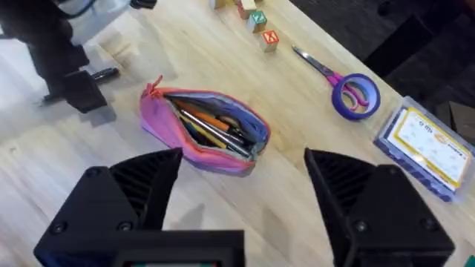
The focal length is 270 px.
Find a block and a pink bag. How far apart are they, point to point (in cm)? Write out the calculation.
Block: at (269, 38), depth ≈ 57.0 cm
Pink bag: at (160, 121), depth ≈ 44.0 cm
Difference across the image ≈ 26.1 cm
Depth difference = 57.0 - 44.0 = 13.0 cm
Distance = √(difference across the image² + depth difference²) = √(26.1² + 13.0²) = 29.2 cm
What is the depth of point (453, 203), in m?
0.55
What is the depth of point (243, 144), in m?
0.47
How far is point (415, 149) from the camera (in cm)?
53.7
